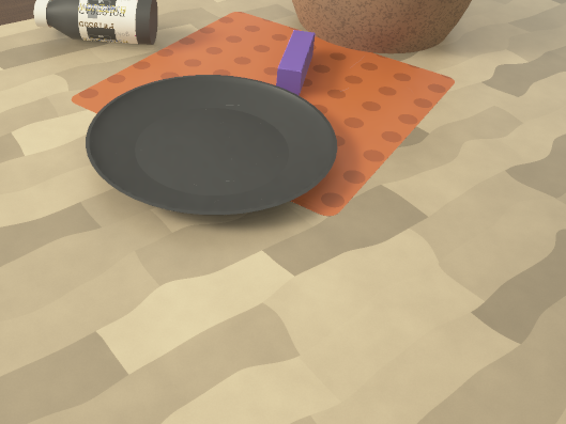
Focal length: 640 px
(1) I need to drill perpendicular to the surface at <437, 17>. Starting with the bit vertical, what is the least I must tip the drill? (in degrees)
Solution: 77 deg.
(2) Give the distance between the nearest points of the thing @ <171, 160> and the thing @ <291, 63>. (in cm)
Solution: 1.2 centimeters.
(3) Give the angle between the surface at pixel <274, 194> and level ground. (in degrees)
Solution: 20 deg.
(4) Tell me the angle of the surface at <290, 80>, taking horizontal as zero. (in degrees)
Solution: 90 deg.
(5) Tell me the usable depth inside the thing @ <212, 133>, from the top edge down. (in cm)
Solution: 1.4 centimeters.
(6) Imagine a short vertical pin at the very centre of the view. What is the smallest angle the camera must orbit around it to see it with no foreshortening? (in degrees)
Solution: 40 deg.
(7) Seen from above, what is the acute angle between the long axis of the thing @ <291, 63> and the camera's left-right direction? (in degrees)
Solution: 79 deg.
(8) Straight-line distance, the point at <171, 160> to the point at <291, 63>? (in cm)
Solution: 17.2 centimeters.
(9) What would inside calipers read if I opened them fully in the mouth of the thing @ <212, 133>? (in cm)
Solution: 20.4 centimeters.
